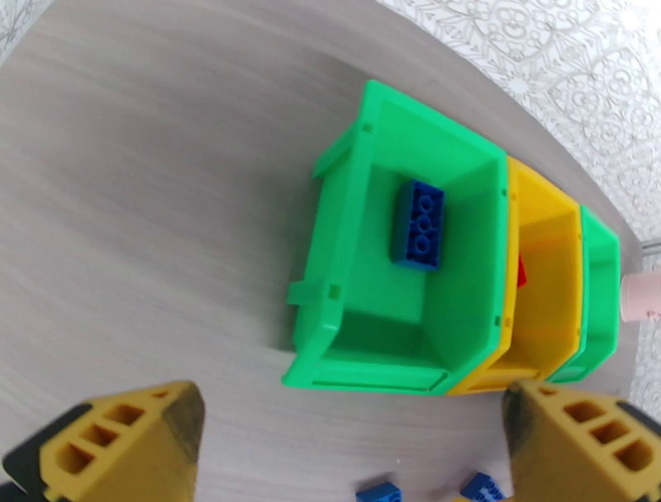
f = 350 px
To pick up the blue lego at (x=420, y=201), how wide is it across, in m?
0.037 meters
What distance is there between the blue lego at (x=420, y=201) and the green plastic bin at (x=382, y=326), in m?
0.098 meters
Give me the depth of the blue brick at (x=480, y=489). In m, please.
0.248 meters
